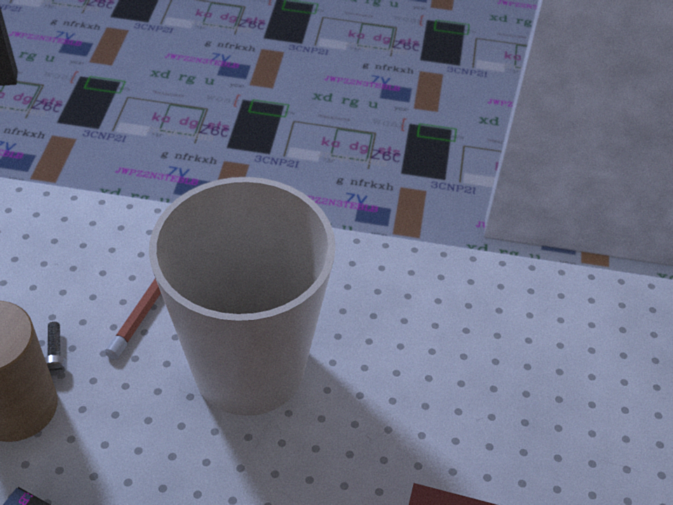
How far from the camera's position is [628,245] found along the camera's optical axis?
1.706 m

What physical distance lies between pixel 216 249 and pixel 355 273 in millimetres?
93

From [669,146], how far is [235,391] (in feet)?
4.098

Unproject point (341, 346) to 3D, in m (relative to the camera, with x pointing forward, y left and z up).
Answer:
(0.477, -0.002, -0.046)

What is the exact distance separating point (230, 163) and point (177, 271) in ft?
4.714

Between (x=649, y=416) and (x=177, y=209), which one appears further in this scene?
(x=649, y=416)

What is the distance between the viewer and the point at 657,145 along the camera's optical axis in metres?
1.520

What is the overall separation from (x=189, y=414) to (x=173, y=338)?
4.4cm

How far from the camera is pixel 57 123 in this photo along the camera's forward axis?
1891 mm

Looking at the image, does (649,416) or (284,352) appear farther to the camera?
(649,416)

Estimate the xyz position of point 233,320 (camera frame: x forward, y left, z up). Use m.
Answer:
(0.372, 0.039, -0.026)

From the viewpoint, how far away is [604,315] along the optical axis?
0.496m

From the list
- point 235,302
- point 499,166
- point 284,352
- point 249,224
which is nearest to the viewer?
point 284,352

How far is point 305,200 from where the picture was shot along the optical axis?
1.353 feet

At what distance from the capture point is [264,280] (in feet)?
1.502

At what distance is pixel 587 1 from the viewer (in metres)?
1.343

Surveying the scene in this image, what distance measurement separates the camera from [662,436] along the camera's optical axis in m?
0.453
